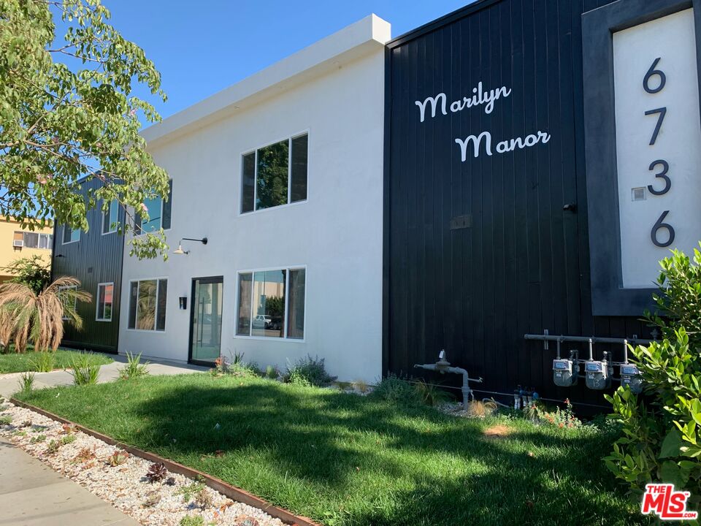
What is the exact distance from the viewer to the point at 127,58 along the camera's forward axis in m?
6.19

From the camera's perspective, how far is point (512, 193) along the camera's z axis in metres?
7.25

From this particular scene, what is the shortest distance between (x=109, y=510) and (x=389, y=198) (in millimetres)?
6311

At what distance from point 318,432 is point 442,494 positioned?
1946 millimetres

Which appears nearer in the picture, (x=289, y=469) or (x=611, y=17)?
(x=289, y=469)

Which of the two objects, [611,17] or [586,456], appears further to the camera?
[611,17]

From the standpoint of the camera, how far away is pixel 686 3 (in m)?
5.96

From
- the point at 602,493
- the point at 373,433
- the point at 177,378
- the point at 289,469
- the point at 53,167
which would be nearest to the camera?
the point at 602,493

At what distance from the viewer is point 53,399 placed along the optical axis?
7688 mm

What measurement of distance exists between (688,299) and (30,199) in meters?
6.87

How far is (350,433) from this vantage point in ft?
17.4

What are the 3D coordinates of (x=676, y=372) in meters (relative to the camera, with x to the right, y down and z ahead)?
(1.76, 0.59, 2.70)

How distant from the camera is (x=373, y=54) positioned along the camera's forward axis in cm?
941

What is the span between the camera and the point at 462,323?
763 centimetres

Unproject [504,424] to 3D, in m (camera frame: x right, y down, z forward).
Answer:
(1.78, 1.87, 5.79)

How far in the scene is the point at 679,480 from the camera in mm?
2674

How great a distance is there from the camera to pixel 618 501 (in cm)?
347

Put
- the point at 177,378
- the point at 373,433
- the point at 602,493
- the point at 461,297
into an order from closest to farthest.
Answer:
the point at 602,493
the point at 373,433
the point at 461,297
the point at 177,378

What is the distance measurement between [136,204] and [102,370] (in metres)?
6.72

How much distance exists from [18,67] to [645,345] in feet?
24.6

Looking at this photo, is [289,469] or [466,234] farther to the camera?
[466,234]

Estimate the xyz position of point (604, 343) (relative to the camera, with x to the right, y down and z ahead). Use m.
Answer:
(3.17, 1.01, 6.25)

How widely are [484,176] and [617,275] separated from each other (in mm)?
2415
